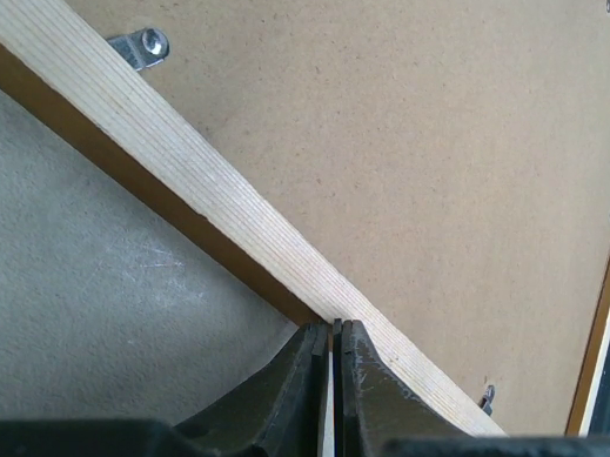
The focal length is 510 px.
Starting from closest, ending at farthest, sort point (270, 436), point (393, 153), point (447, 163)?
1. point (270, 436)
2. point (393, 153)
3. point (447, 163)

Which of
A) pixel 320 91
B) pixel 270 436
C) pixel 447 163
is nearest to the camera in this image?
pixel 270 436

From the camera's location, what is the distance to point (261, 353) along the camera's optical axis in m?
0.15

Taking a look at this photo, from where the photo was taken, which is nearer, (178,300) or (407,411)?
(407,411)

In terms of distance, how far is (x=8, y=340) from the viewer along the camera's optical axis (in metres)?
0.11

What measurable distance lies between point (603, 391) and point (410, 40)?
309mm

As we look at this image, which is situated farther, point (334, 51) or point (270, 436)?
point (334, 51)

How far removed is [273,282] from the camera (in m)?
0.14

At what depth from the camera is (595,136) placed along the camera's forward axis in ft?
1.05

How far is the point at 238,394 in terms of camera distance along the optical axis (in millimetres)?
91

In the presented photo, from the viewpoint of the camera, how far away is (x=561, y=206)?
0.29 metres

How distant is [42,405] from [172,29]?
9.1cm

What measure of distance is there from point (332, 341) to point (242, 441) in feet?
0.25

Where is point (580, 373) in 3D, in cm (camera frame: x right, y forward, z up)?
(17.8, 30.5, -9.3)

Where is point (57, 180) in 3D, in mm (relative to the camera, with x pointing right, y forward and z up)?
(-53, 115, 10)

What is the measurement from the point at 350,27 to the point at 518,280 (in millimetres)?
155

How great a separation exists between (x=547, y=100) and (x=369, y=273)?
17.0 cm

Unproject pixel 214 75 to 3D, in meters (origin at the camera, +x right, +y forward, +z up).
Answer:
(-0.023, 0.135, 0.039)

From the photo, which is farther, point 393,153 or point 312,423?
point 393,153

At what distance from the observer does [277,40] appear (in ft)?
0.49

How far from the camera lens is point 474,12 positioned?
219mm

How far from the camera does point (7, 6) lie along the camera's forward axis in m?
0.09

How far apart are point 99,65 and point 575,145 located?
0.29 meters
